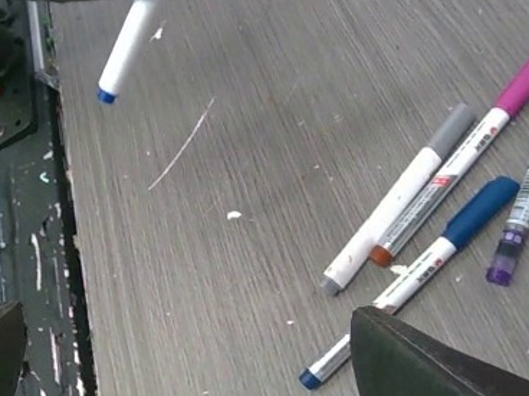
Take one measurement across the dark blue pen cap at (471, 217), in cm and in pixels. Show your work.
True size: about 4.1 cm
Opposite edges: (449, 240), (510, 179)
Size in the image = sqrt((510 - 449)^2 + (240 - 179)^2) = 86 px
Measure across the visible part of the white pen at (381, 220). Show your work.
True size: about 12.3 cm
Opposite edges: (325, 292), (469, 109)
Size in the image = sqrt((469 - 325)^2 + (292 - 109)^2) = 233 px
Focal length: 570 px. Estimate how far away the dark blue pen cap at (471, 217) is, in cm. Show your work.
Distance = focal length * true size / size in the image = 570 * 4.1 / 86 = 27.2 cm
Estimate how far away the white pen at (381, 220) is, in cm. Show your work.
Distance = focal length * true size / size in the image = 570 * 12.3 / 233 = 30.1 cm
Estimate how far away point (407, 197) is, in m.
0.293
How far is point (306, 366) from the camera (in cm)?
29.1
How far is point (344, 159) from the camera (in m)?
0.327
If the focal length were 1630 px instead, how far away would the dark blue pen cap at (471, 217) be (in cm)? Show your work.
Distance = focal length * true size / size in the image = 1630 * 4.1 / 86 = 77.7 cm
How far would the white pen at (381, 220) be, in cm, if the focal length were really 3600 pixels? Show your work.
Distance = focal length * true size / size in the image = 3600 * 12.3 / 233 = 190.0 cm
